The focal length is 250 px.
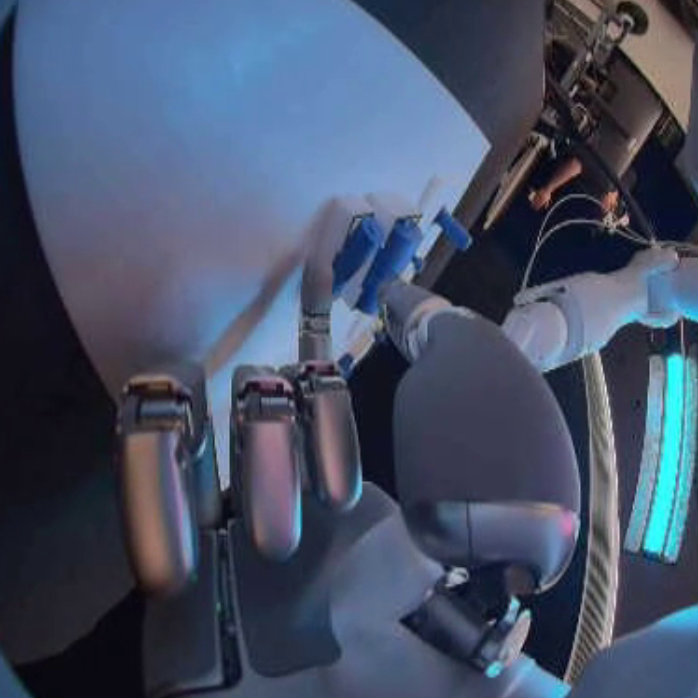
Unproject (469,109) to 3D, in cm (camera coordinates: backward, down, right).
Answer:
(-15.6, -15.9, 9.9)

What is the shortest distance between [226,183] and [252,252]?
0.106 feet

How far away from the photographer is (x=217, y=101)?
5.1cm

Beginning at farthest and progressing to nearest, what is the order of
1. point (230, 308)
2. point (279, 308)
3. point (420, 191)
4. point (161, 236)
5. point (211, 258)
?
point (420, 191), point (279, 308), point (230, 308), point (211, 258), point (161, 236)

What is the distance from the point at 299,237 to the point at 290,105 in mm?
56

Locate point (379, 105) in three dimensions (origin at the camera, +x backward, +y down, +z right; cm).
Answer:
(-9.6, -9.1, 1.4)

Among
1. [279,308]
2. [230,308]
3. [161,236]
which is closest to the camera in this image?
[161,236]

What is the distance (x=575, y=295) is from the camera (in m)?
0.30

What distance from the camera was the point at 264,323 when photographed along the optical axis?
5.65 inches

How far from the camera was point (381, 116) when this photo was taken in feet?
0.33

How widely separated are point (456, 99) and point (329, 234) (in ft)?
0.42

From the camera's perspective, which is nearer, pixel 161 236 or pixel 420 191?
pixel 161 236

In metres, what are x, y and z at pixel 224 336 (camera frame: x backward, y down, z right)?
(-0.121, -0.005, -0.064)

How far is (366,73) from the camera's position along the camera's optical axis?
0.257 feet

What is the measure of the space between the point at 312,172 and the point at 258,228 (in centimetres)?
3.0

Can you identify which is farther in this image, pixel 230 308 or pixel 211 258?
pixel 230 308

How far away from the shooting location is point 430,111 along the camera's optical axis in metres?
0.12

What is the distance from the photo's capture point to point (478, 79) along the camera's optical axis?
13.5 centimetres

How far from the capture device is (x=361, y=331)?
0.35 meters

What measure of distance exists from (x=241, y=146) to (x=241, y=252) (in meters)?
0.04

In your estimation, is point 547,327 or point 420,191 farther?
point 547,327

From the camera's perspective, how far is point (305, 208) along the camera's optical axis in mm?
109

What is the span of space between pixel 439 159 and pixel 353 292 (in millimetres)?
118
